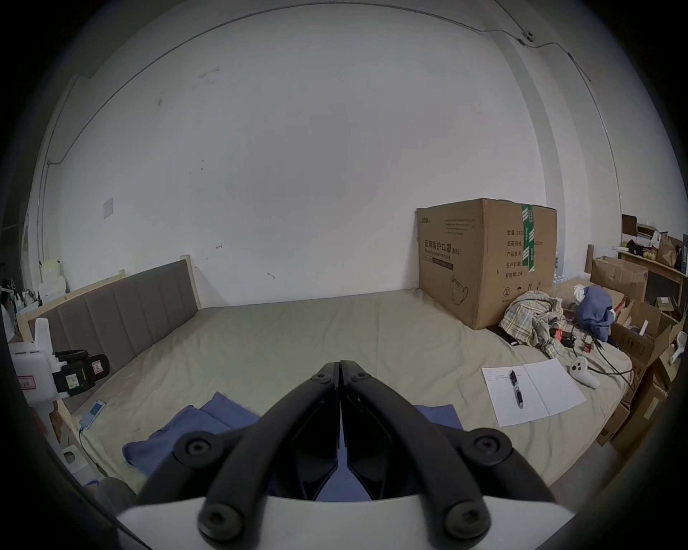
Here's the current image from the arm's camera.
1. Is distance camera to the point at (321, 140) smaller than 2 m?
yes
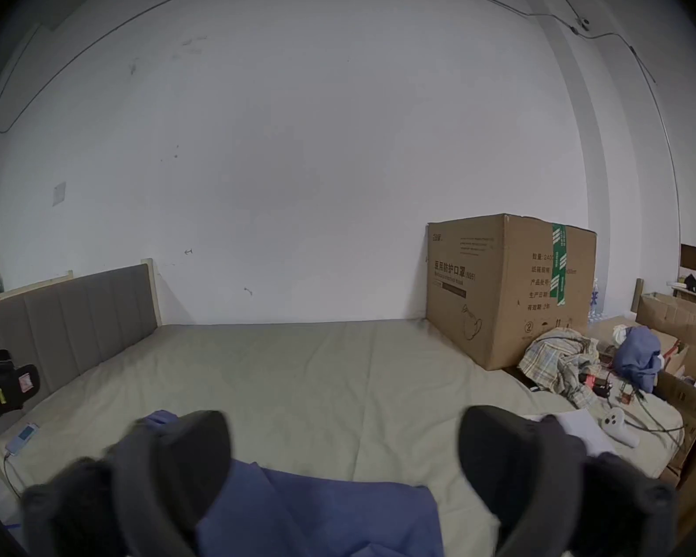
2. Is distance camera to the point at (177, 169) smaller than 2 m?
yes
